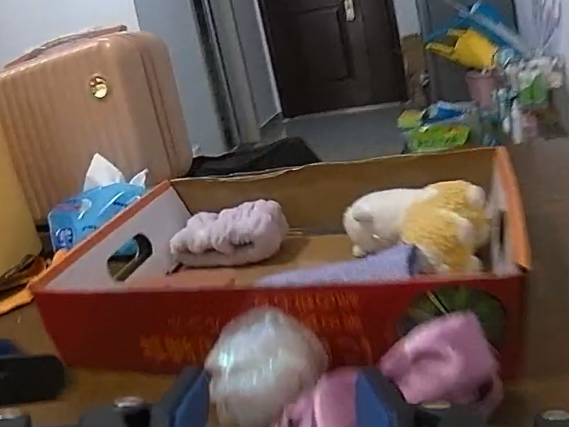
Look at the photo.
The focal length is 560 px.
<question>What's the distance from my viewpoint to the shiny white soft ball at column 267, row 367? Roughly is fine.</question>
<answer>27 centimeters</answer>
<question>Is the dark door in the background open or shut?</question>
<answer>The dark door is shut.</answer>
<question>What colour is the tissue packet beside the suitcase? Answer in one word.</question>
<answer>Blue</answer>
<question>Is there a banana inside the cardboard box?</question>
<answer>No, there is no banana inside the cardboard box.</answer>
<question>Exceeds 10 centimeters in width: the shiny white soft ball at column 267, row 367?</question>
<answer>no</answer>
